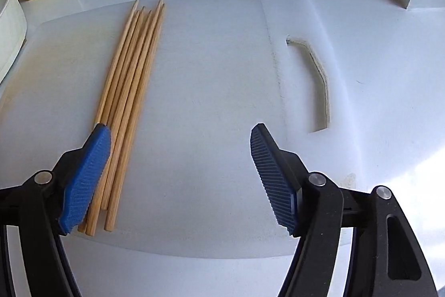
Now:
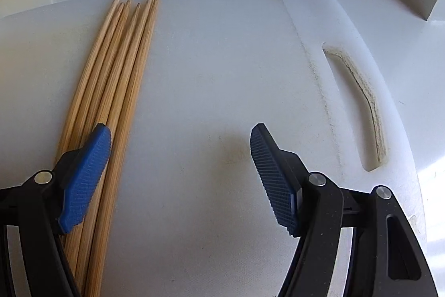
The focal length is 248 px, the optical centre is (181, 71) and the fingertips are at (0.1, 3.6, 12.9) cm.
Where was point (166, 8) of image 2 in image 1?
[171, 14]
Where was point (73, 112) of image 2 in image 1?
[101, 107]
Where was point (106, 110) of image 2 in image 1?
[122, 106]
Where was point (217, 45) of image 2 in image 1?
[205, 42]
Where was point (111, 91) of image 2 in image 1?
[126, 89]
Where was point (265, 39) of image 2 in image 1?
[241, 34]
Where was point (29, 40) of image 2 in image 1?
[68, 42]
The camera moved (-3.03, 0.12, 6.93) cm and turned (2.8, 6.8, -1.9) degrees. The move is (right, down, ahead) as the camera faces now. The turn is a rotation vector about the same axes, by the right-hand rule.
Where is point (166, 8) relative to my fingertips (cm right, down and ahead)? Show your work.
Same point in image 1: (171, 14)
Lens distortion: small
Corrected for the turn = (171, 14) rotated by (-2.8, -6.8, 1.9) degrees = (143, 25)
Parallax in x = 143 - 166 = -23 px
Pixels from centre = 143 - 181 = -38 px
Depth = (focal length × move right - pixels from centre × move ahead) / parallax = (248 × (-3.03) - (-38) × 6.93) / (-23) = (-751.44 - (-263.34)) / (-23) = -488.1 / (-23) = 21.2 cm
Right of the camera = (x - centre x) × depth / focal length = (166 - 181) × 21.2 / 248 = -1.3 cm
Down from the camera = (y - centre y) × depth / focal length = (8 - 71) × 21.2 / 248 = -5.4 cm
From the fingertips = (right, down, depth) - fingertips = (-1.3, -5.4, 21.2) - (0.1, 3.6, 12.9) = (-1.4, -9.0, 8.3) cm
Between the fingers? no
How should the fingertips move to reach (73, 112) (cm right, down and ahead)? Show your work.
Same point in image 1: (101, 107)
Lens distortion: too large to triangulate
Depth ≈ 14.2 cm
Right of the camera ≈ -6.7 cm
Down from the camera ≈ 2.6 cm
From the fingertips = (right, down, depth) - fingertips = (-6.7, 2.6, 14.2) - (0.1, 3.6, 12.9) = (-6.8, -1.0, 1.3) cm
Between the fingers? no
